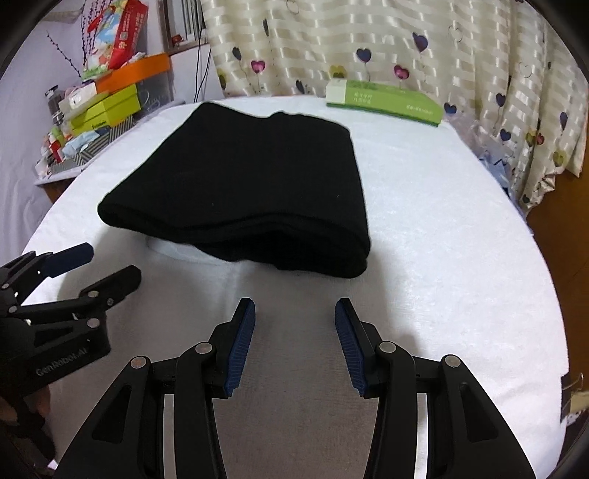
Would you say the point at (387, 112) or the point at (143, 294) is farther from the camera?
[A] the point at (387, 112)
[B] the point at (143, 294)
[A]
Let me check the distance from the point at (217, 114) to the point at (222, 88).
[A] 22.1 centimetres
[B] 36.7 centimetres
[B]
Seen from the camera, which is farther off, the point at (170, 105) or the point at (131, 100)?
[A] the point at (170, 105)
[B] the point at (131, 100)
[A]
The point at (215, 288) — depth?
[A] 7.9 centimetres
[B] 50.1 centimetres
[C] 27.1 centimetres
[D] 14.7 centimetres
[D]
What's the straight distance from the point at (170, 105) over to the point at (387, 112)?
[A] 70.3 centimetres
[B] 43.3 centimetres
[C] 26.6 centimetres
[A]
How far is the point at (222, 88) from me, looking through this camera?
[A] 49.6 centimetres
[B] 23.0 centimetres
[A]
Kindly provide the distance between the point at (131, 100) and the point at (143, 294).
[A] 67.3 centimetres
[B] 101.2 centimetres
[A]
How far is the point at (217, 114) from me, looking through this camera?
[A] 52.7 centimetres
[B] 25.5 centimetres
[C] 12.3 centimetres
[D] 109.1 centimetres
[B]
